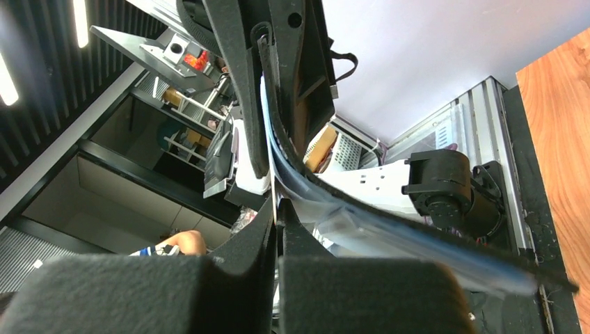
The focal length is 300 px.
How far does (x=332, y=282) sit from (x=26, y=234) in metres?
4.167

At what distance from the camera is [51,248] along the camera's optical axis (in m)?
3.126

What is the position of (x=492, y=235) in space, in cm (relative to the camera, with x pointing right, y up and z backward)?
(27.4, -9.6, -40.5)

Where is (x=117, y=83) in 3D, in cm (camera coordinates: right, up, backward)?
(-230.9, 107.5, -391.8)

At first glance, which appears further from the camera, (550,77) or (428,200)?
(550,77)

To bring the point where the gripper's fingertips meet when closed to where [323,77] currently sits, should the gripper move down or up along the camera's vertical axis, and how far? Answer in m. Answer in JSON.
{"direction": "up", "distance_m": 0.076}

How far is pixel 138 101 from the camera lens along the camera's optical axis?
418.8 cm

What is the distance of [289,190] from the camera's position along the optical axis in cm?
13.2

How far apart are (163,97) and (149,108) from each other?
307 mm

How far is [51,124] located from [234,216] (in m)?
2.434

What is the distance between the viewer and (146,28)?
3.955m

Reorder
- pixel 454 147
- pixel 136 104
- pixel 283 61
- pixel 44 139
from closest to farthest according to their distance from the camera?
pixel 283 61 → pixel 454 147 → pixel 44 139 → pixel 136 104

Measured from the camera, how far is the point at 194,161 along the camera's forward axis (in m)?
4.636

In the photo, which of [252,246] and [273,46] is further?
[273,46]

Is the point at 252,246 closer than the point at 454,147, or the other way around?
the point at 252,246

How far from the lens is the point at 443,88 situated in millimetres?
629

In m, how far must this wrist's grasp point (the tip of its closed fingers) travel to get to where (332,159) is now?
0.659

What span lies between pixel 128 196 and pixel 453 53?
430.7 cm

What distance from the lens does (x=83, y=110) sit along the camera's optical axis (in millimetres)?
3583

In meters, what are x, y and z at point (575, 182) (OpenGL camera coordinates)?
(0.342, -0.021, -0.358)

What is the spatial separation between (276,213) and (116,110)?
4517mm

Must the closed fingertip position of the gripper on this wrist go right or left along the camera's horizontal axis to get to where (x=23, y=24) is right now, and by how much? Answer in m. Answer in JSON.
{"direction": "left", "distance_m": 2.087}

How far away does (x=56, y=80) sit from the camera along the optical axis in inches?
115.38

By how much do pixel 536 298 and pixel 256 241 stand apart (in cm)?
40.1

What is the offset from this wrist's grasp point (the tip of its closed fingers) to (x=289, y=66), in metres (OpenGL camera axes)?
(0.005, 0.070, -0.005)

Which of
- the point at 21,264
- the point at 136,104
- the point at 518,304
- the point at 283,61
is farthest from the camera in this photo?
the point at 136,104

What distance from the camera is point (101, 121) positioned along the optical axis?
3700 millimetres
